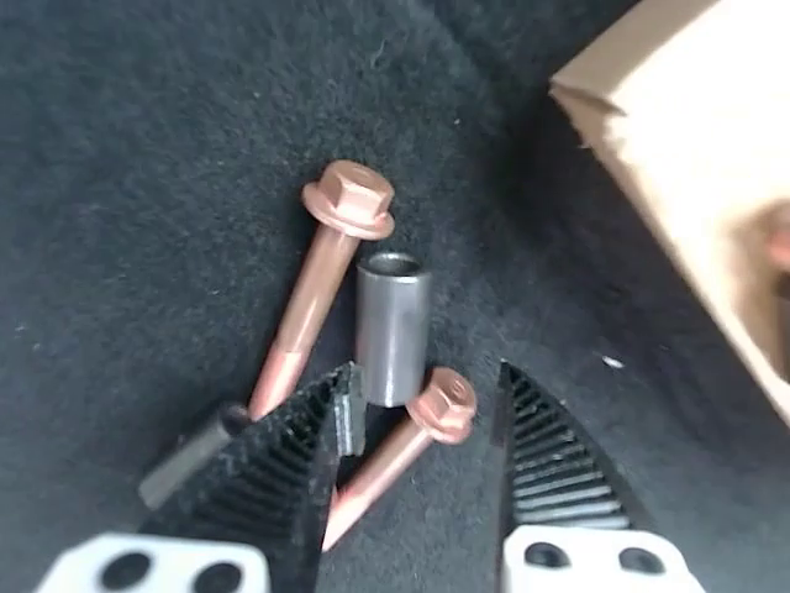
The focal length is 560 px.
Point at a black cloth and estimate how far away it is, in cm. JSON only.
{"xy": [149, 161], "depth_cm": 13.8}
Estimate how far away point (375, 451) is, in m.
0.17
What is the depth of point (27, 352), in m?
0.16
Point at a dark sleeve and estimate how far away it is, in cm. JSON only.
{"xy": [393, 326], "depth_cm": 13.9}
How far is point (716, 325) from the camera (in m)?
0.15
